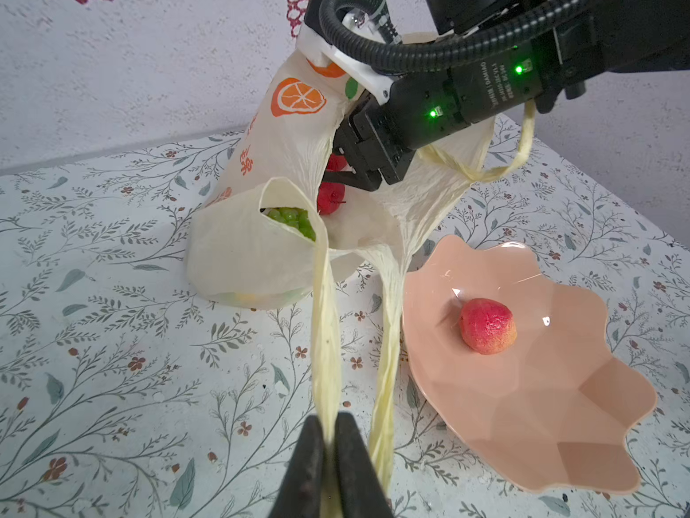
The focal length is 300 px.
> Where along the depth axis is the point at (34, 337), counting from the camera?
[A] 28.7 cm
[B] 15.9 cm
[A]
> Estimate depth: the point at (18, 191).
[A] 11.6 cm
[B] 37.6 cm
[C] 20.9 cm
[B]
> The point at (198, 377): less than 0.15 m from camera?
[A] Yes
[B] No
[B]
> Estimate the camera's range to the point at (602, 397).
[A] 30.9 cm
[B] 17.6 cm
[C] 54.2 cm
[A]
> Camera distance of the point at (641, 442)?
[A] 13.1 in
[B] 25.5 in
[A]
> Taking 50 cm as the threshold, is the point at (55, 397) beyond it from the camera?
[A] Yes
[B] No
[B]
